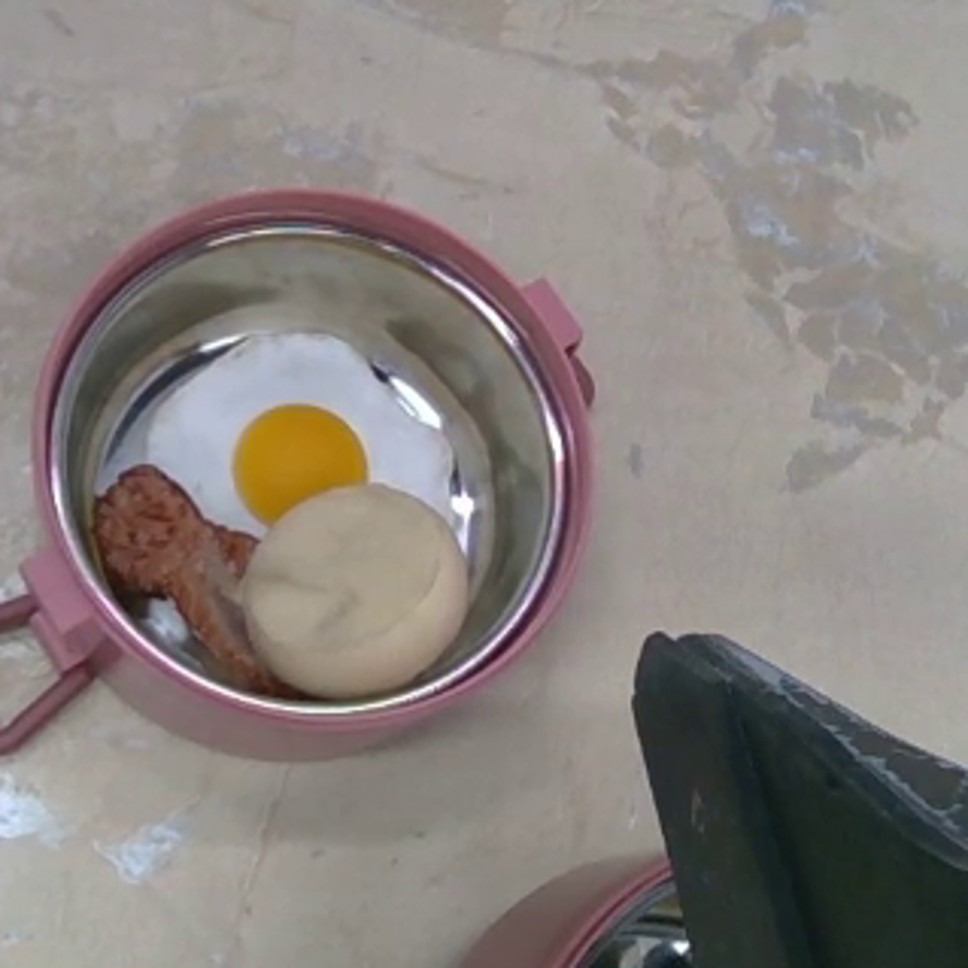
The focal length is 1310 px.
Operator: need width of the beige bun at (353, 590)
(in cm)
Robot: 5.6 cm wide.
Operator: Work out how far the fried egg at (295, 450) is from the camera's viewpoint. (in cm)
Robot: That's 38.2 cm.
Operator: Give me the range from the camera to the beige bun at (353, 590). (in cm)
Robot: Looks like 32.6 cm.
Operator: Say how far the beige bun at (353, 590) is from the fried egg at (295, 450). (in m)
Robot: Best guess: 0.068 m.
